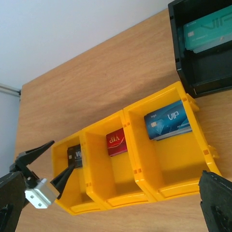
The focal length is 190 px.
Operator: the move, not forward, that aims the claw at the teal cards at (213, 29)? Answer in a sentence.
Robot: The alignment correction needed for the teal cards at (213, 29) in the gripper's own frame is 183 mm to the right and 62 mm up.
Operator: lateral offset of the blue plastic card at (167, 123) from the end effector's fingertips. Answer in a sentence.
Robot: The sideways correction needed to align the end effector with the blue plastic card at (167, 123) is 108 mm to the right.
Operator: How far away along the pointing direction is the blue plastic card at (167, 123) from the gripper fingertips? Answer in a sentence.
Robot: Measured along the approach axis, the fingertips are short of the blue plastic card at (167, 123) by 251 mm.
